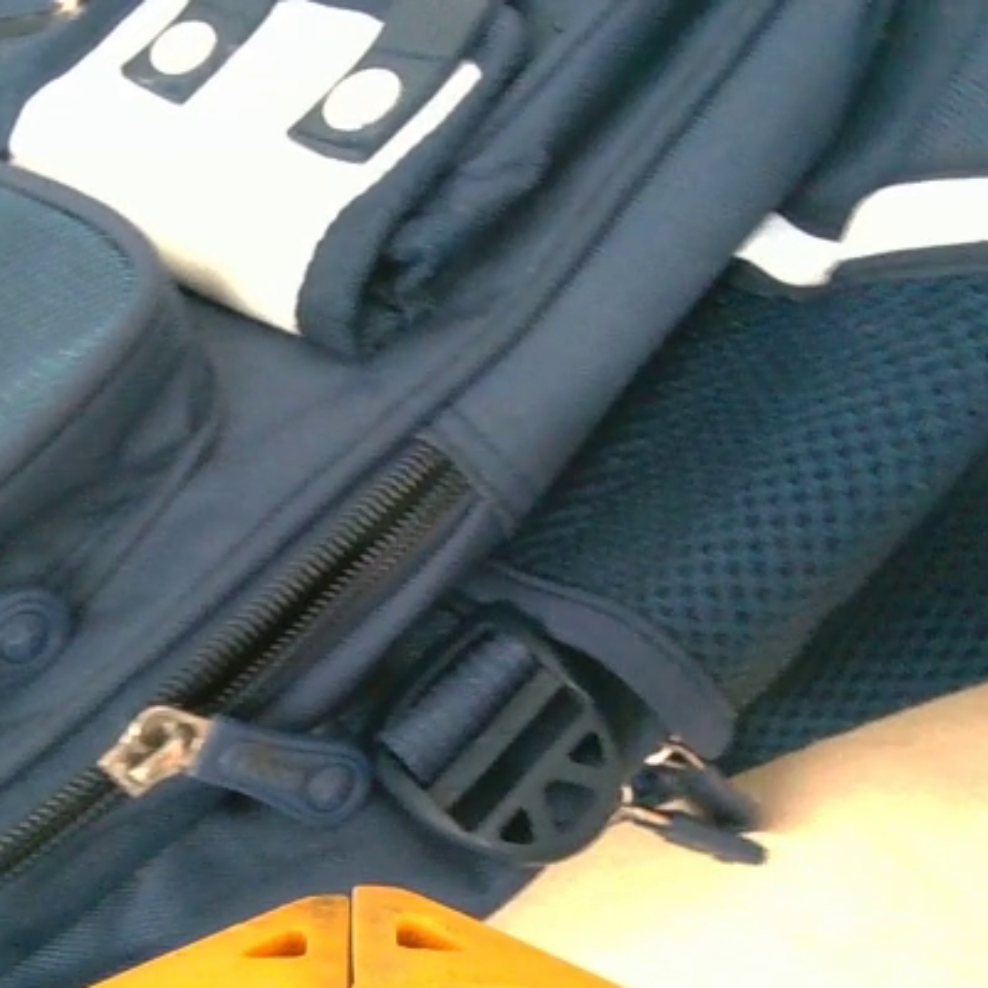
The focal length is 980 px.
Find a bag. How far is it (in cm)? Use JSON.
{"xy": [117, 543], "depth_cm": 14.7}
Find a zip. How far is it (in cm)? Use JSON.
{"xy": [397, 518], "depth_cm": 14.5}
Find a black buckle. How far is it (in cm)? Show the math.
Location: (536, 781)
Opposite edges: (418, 674), (602, 828)
Apparent span = sqrt((602 - 418)^2 + (828 - 674)^2) = 240 px
Actual span ≈ 3.8 cm
Depth = focal length * actual span / apparent span = 980 * 3.8 / 240 = 15.5 cm
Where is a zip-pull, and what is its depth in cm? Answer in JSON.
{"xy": [6, 637], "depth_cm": 13.7}
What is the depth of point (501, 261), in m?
0.155
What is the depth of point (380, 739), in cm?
14.7
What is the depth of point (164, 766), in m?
0.136
